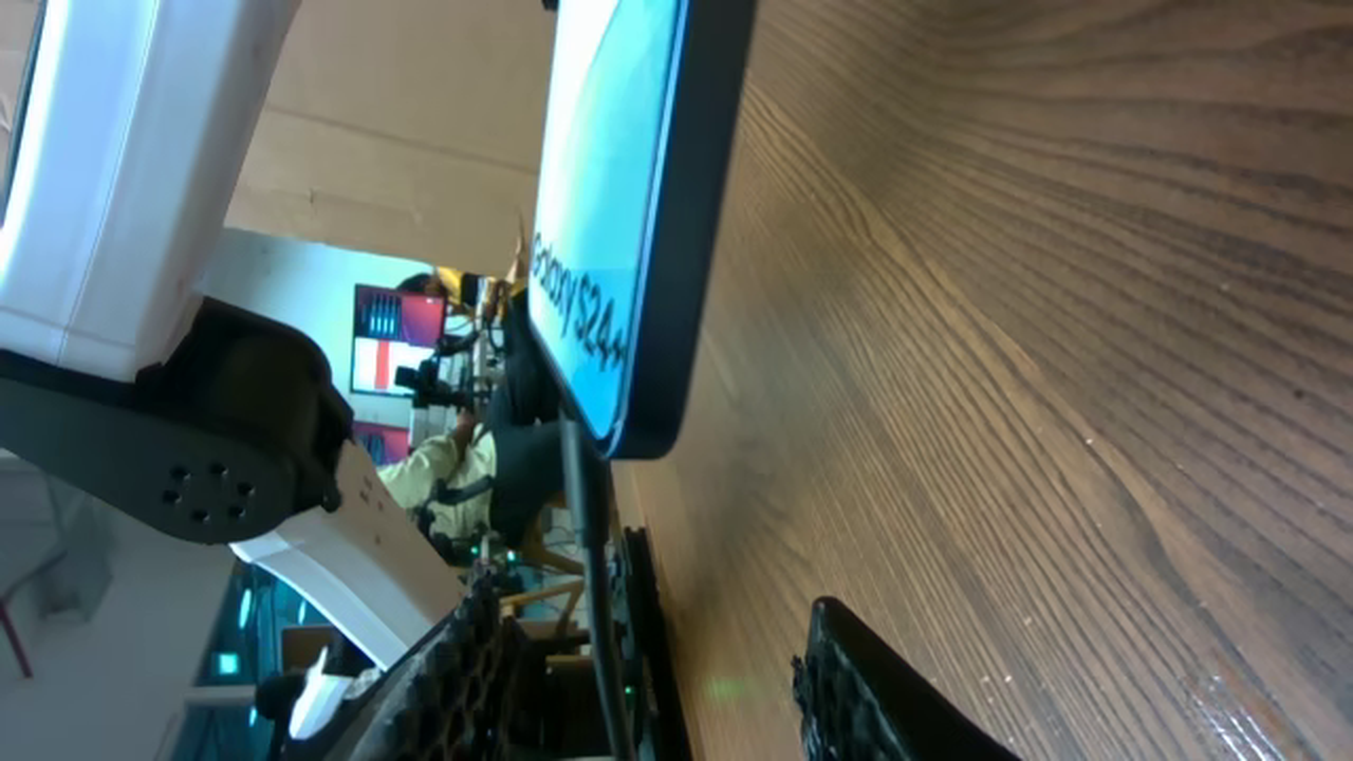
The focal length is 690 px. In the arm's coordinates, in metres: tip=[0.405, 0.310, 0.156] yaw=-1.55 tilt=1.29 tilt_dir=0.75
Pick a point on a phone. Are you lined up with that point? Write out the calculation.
Phone: pixel (641, 214)
Spot straight below the gripper: (1334, 641)
Offset right in the picture ≈ 0.037 m, after correcting for the viewing angle (in raw pixels, the point is left of the landing spot)
Offset up in the picture ≈ 0.039 m
Picture right, in the arm's axes = (cos(yaw), sin(yaw)) = (cos(-1.55), sin(-1.55)) = (0.021, -1.000)
Picture up, in the arm's axes = (-sin(yaw), cos(yaw)) = (1.000, 0.021)
Move = offset right × picture right + offset up × picture up = 0.037 × (0.021, -1.000) + 0.039 × (1.000, 0.021) = (0.040, -0.036) m
New position = tip + move = (0.405, 0.310) + (0.040, -0.036) = (0.445, 0.274) m
Distance to move = √(0.040² + (-0.036)²) = 0.054 m
Lined up (within 0.02 m)? 0.054 ≥ 0.02, so no
